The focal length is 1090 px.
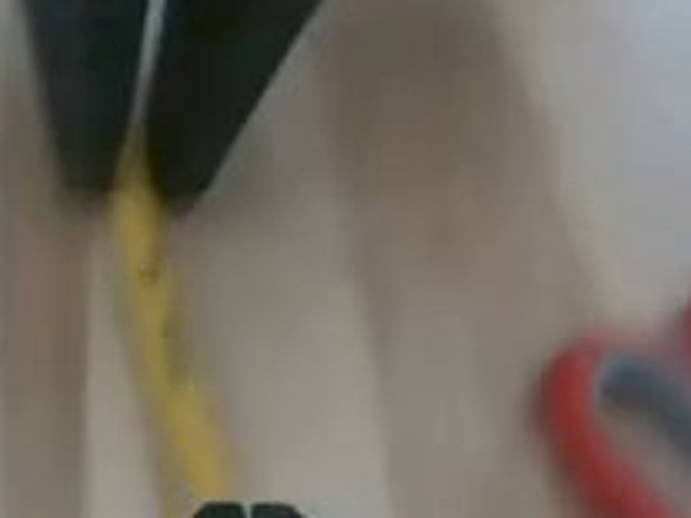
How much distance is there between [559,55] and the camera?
0.798 feet

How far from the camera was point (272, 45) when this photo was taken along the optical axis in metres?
0.167

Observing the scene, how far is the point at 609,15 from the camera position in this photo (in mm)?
261

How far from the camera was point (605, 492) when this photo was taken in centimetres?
16.5

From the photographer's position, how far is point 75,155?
16.0cm

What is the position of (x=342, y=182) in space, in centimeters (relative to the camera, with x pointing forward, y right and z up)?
(19.4, -0.2, 1.3)

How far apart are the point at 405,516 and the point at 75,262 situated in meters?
0.061

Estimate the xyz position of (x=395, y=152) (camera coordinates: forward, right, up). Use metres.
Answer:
(0.204, 0.008, 0.019)

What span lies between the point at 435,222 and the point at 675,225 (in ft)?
0.170

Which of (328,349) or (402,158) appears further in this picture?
(402,158)

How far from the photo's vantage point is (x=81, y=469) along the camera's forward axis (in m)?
0.139

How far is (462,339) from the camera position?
0.181 m

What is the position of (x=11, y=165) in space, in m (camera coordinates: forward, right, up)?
(0.168, -0.053, 0.015)

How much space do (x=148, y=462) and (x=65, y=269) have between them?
0.112 feet

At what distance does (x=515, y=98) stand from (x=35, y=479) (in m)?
0.132

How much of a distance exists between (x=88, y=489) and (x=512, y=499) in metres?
0.064

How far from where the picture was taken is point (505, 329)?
0.610 ft

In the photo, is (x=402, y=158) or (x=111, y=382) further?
(x=402, y=158)

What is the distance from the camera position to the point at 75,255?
16.2 centimetres

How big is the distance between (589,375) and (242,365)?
0.057m
